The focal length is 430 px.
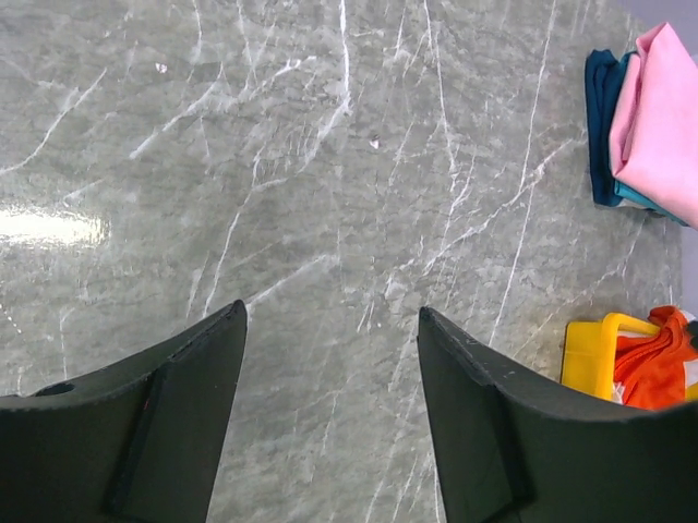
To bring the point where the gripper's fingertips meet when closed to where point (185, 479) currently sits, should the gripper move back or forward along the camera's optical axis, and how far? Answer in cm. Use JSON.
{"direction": "back", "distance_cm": 5.1}

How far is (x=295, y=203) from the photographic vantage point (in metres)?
0.336

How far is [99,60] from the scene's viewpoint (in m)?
0.270

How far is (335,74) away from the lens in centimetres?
35.9

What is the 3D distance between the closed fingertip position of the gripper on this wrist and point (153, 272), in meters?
0.182

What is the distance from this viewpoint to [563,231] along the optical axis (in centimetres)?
51.6

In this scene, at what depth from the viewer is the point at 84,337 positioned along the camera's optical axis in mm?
262

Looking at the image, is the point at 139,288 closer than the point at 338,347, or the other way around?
the point at 139,288

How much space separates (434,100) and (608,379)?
34.1cm

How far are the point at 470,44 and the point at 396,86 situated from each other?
120mm

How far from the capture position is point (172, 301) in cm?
28.8

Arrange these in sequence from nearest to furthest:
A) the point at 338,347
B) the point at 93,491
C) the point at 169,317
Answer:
the point at 93,491
the point at 169,317
the point at 338,347

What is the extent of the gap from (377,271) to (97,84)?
0.246 meters

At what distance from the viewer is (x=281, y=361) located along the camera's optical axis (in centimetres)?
32.7

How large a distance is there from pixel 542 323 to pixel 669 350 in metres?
0.163

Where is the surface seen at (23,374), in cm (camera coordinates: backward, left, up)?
(-24.5, 18.8, -6.4)

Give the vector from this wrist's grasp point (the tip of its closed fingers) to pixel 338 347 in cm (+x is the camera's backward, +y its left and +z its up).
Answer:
(-20.4, 0.1, -5.1)

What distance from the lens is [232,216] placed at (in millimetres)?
311

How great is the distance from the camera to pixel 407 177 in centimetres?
39.5

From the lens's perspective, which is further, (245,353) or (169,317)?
(245,353)

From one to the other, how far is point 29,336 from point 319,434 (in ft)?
0.691

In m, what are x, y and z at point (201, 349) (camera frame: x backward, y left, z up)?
(-0.106, 0.037, -0.021)

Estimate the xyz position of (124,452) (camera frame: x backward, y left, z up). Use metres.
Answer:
(-0.072, 0.038, -0.032)

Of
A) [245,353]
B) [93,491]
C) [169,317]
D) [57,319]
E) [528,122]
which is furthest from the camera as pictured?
[528,122]

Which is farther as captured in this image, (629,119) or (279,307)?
(629,119)

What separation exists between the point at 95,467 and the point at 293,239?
27.6 centimetres

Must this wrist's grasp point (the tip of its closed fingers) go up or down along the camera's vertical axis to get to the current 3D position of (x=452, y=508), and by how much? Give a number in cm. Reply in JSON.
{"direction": "down", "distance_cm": 4.2}
